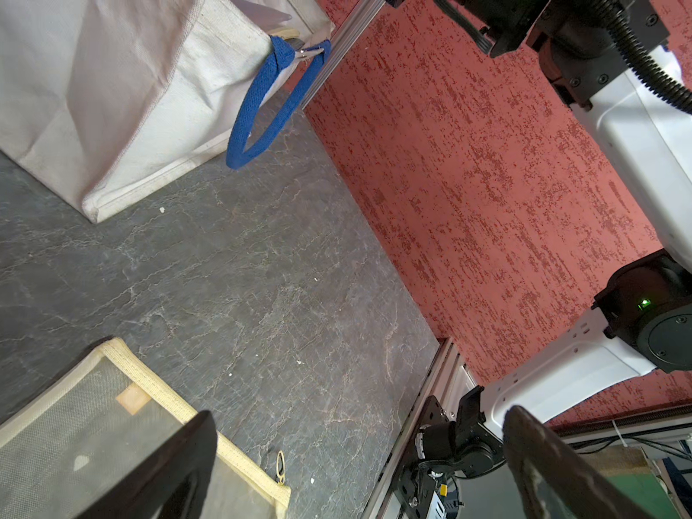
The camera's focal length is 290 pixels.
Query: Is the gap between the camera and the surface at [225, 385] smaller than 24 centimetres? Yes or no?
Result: No.
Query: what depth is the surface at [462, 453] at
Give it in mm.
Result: That's 381 millimetres.
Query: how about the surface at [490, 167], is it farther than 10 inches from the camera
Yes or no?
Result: Yes.
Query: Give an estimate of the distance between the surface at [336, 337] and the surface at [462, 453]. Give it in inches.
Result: Close to 9.0 inches.
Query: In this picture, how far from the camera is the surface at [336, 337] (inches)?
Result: Depth: 18.5 inches.
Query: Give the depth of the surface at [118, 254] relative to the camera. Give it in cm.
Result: Its depth is about 30.8 centimetres.
